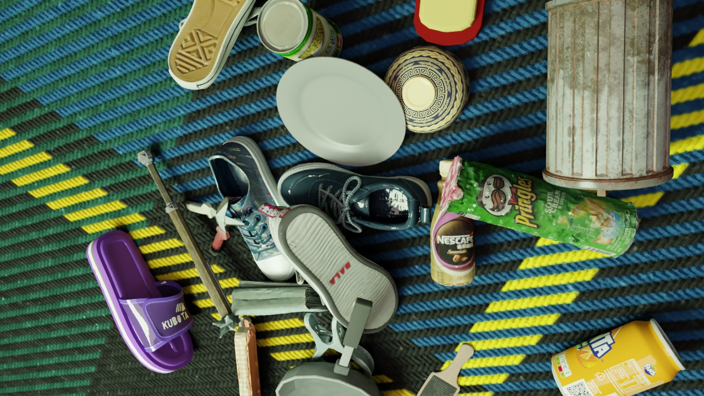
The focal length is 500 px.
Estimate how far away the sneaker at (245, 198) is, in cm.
75.5
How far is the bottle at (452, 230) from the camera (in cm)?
67.8
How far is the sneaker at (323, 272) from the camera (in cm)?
72.3
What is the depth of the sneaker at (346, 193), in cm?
69.7
